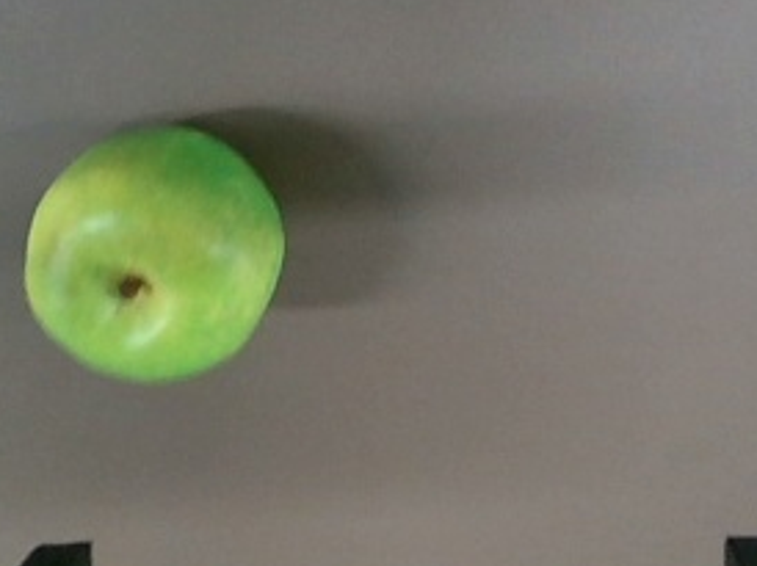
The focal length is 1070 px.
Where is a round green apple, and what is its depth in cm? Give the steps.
Location: (158, 233)
Opposite edges: (63, 347), (247, 164)
Size in the image = √((247 − 63)² + (347 − 164)²) = 260 px
True size ≈ 8.2 cm
Depth = focal length × true size / size in the image = 1070 × 8.2 / 260 = 33.7 cm
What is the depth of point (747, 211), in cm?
38.5
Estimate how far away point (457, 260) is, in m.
0.398
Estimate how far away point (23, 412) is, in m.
0.432
